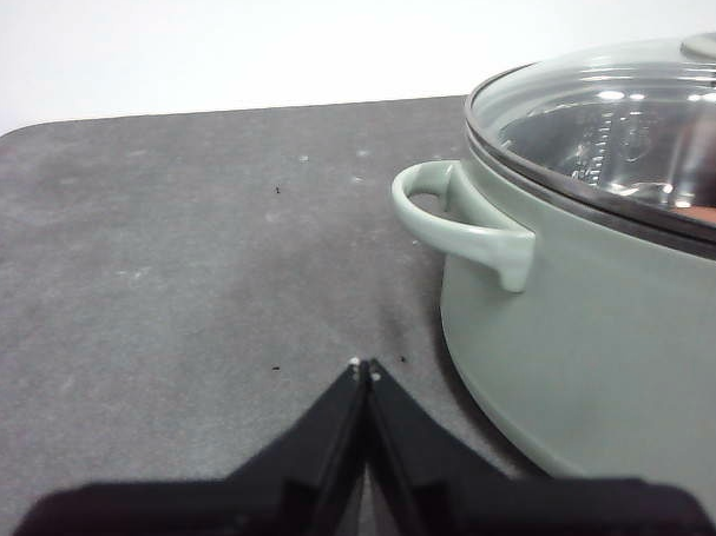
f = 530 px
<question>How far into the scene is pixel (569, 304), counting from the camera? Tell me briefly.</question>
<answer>Maybe 18.3 centimetres.</answer>
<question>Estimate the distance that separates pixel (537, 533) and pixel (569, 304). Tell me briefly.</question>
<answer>Straight line: 14.3 centimetres.</answer>
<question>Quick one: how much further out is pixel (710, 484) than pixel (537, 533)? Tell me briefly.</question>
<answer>Approximately 12.0 centimetres.</answer>
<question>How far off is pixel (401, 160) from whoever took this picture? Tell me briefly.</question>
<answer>54.3 centimetres from the camera.</answer>
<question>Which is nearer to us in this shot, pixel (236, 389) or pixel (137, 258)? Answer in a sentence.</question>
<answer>Pixel (236, 389) is closest.</answer>
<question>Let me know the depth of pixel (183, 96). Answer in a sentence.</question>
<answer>It's roughly 71.6 centimetres from the lens.</answer>
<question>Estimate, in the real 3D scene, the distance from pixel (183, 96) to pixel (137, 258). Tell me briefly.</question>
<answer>38.6 centimetres</answer>
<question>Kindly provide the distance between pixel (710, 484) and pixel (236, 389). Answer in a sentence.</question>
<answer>I get 21.4 centimetres.</answer>
